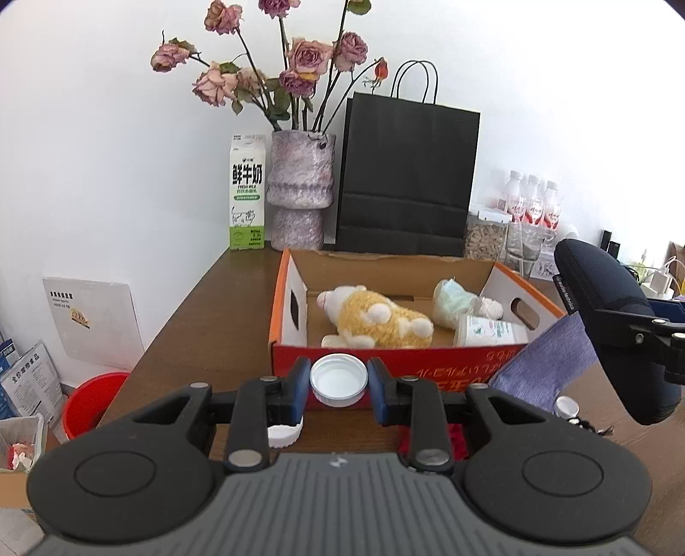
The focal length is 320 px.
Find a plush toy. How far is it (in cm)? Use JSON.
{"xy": [367, 319], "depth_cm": 30.6}
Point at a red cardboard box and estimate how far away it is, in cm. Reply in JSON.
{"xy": [405, 279], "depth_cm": 47.6}
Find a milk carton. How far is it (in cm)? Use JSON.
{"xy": [248, 149], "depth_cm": 57.1}
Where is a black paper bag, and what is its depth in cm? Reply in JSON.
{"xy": [407, 155], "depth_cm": 57.2}
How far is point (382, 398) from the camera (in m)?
0.098
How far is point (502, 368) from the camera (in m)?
0.265
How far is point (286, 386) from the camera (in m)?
0.102
